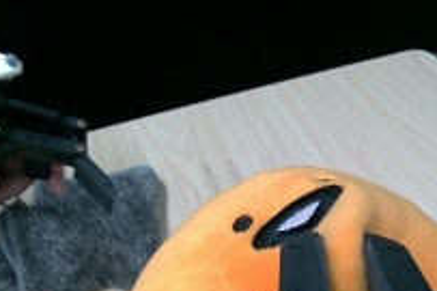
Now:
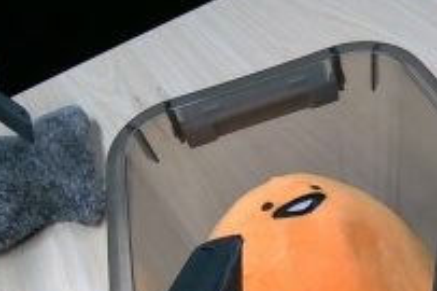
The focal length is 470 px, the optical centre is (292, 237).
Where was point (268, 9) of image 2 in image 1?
[346, 102]
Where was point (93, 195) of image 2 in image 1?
hidden
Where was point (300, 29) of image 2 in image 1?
[376, 132]
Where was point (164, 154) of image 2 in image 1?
hidden
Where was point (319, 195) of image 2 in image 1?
moved
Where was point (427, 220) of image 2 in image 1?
out of view
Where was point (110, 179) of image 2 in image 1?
out of view
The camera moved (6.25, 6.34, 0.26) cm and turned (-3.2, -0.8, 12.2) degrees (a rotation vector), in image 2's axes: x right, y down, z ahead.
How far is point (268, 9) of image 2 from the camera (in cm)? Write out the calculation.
In image 1: (346, 102)
Lens distortion: small
Corrected for the turn = (346, 102) rotated by (3.2, 0.8, -12.2) degrees = (320, 64)
Shift in y = 64 − 9 = 55 px
Pixels from centre = 64 − 237 = -173 px
Depth = (focal length × move down − pixels from centre × move ahead) ÷ shift = (470 × 6.34 − (-173) × 0.26) ÷ 55 = (2979.8 − (-44.98)) ÷ 55 = 3024.78 ÷ 55 = 55.0 cm
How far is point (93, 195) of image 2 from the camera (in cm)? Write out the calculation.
In image 1: hidden, so can't triangulate
Depth ≈ 37.7 cm
